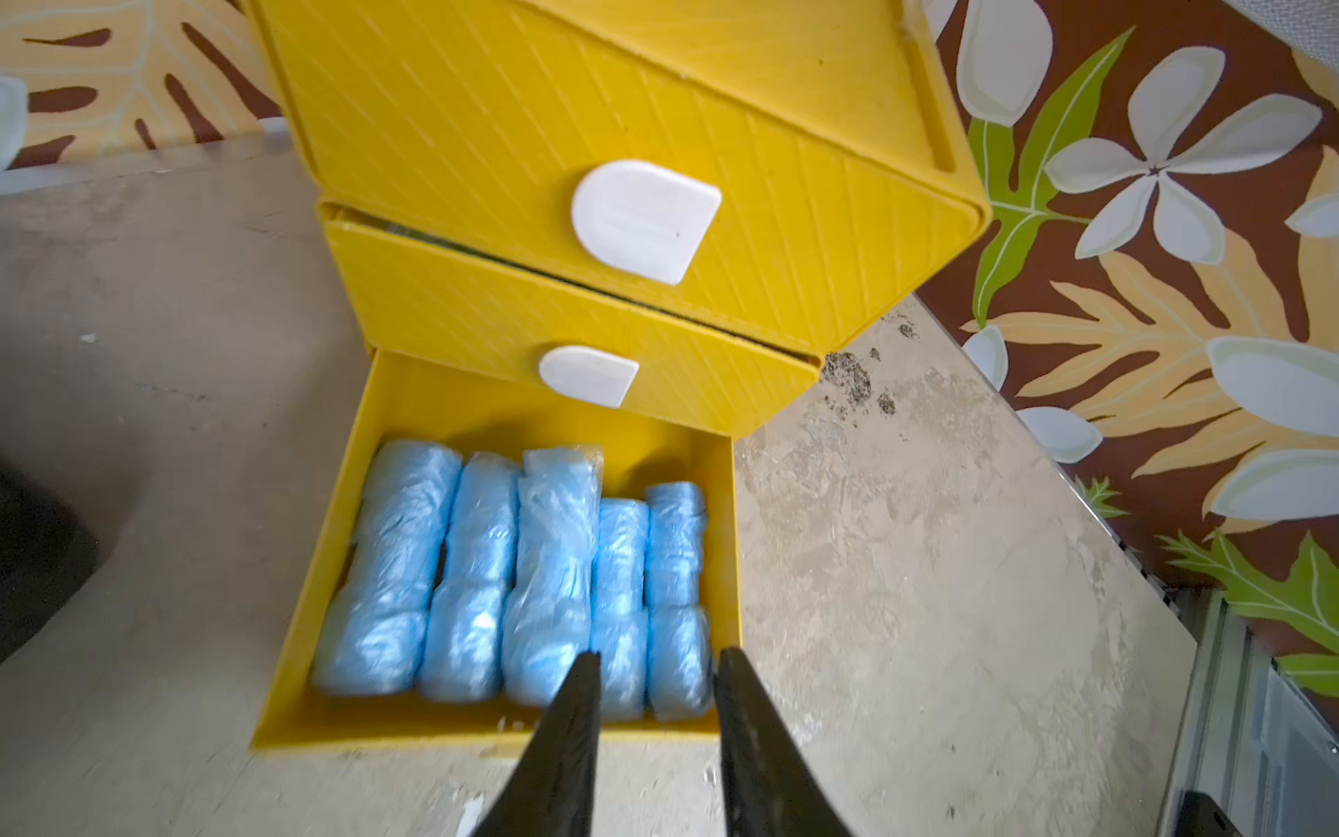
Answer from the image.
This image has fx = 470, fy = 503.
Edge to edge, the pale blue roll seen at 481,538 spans 3.3 cm.
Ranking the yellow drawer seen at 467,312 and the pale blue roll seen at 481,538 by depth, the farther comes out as the pale blue roll.
